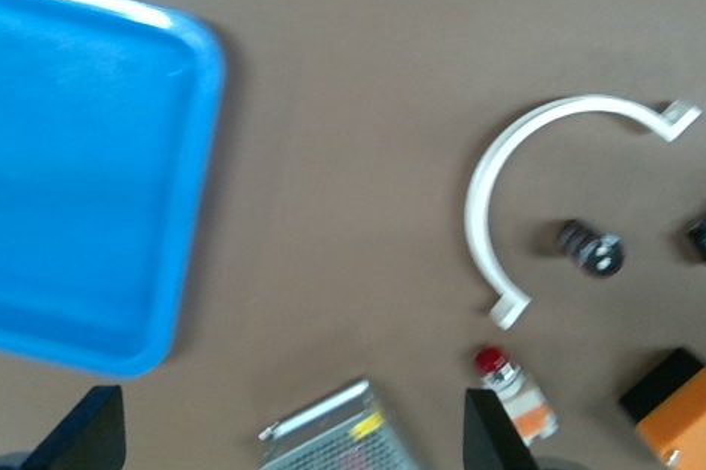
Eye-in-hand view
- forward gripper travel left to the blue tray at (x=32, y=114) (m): 0.25
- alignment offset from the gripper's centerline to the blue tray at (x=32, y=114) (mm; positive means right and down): -201, -103
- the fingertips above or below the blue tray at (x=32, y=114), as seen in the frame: below
